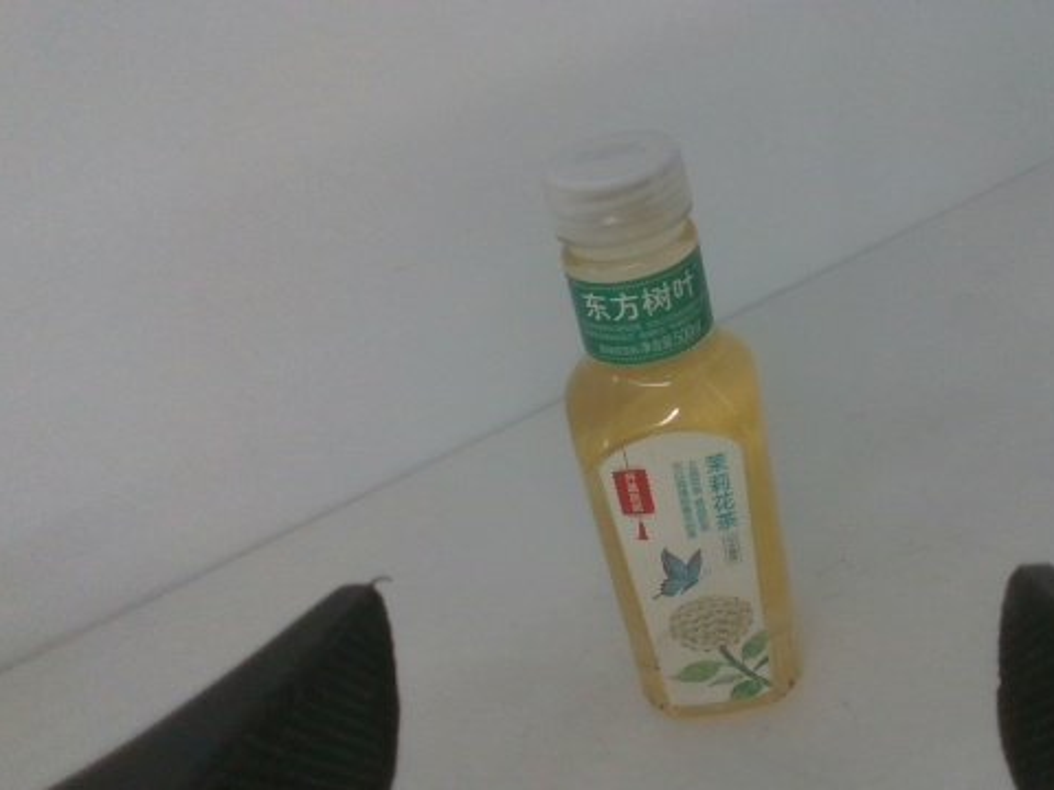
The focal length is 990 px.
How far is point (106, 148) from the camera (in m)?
0.405
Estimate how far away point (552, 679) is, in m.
0.392
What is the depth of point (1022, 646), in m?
0.111
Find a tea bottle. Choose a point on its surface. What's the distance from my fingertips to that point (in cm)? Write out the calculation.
Where the fingertips would meet: pixel (705, 638), depth ≈ 11.9 cm
Tea bottle: pixel (668, 448), depth ≈ 28.9 cm
Ahead = object depth - fingertip depth = 28.9 - 11.9 = 17.0 cm
Right of the fingertips ≈ -0.5 cm
Down from the fingertips ≈ -1.4 cm
Distance = sqrt(ahead^2 + right^2 + down^2) = sqrt(17.0^2 + (-0.5)^2 + (-1.4)^2) = 17.1 cm
